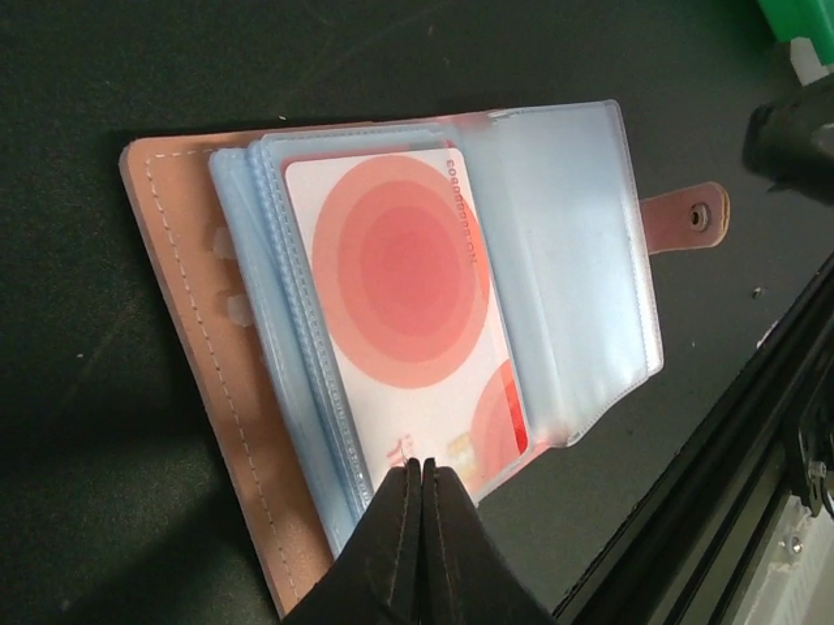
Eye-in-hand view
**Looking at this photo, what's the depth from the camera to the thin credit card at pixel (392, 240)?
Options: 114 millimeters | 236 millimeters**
114 millimeters

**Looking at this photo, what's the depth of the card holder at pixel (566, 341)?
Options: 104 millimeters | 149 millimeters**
149 millimeters

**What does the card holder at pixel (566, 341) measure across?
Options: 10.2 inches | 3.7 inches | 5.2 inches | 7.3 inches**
3.7 inches

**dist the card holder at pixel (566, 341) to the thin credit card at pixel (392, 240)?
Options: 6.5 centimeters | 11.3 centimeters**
6.5 centimeters

